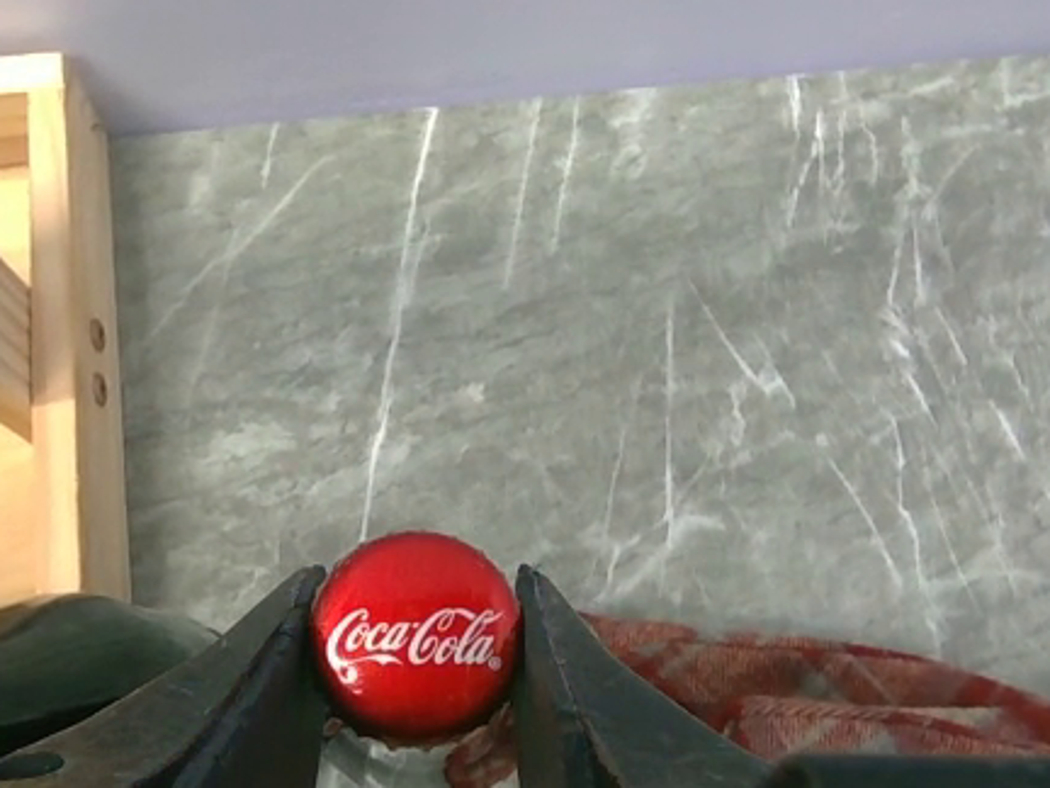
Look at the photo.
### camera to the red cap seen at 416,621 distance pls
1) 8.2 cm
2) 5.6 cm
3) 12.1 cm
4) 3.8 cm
3

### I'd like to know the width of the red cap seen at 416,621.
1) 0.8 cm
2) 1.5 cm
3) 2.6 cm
3

